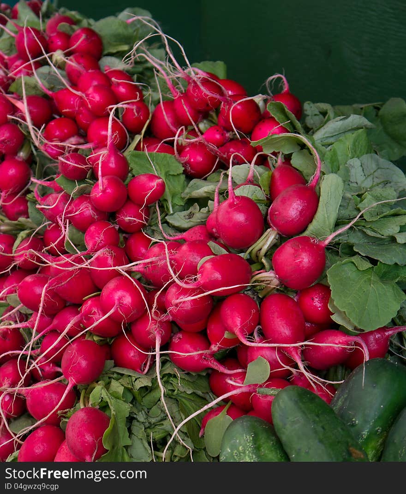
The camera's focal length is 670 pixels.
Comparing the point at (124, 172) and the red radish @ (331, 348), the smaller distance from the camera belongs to the red radish @ (331, 348).
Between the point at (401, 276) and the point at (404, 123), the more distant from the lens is the point at (404, 123).
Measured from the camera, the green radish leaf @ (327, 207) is 502 mm away.
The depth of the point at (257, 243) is 520 mm.
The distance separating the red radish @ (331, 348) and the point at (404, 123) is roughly 252 mm.
